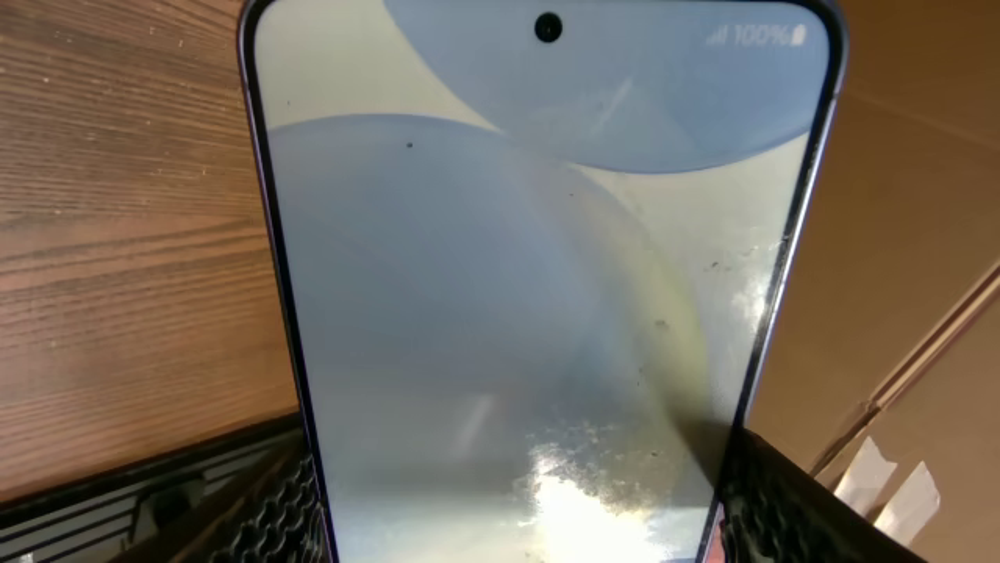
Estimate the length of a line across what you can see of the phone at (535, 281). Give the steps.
Real span ≈ 7.5 cm
Edge pixels: (278, 281), (783, 281)
Apparent span = 783 - 278 = 505 px
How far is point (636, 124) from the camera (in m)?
0.067
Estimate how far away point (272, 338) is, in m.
0.399
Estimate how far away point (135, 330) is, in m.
0.311
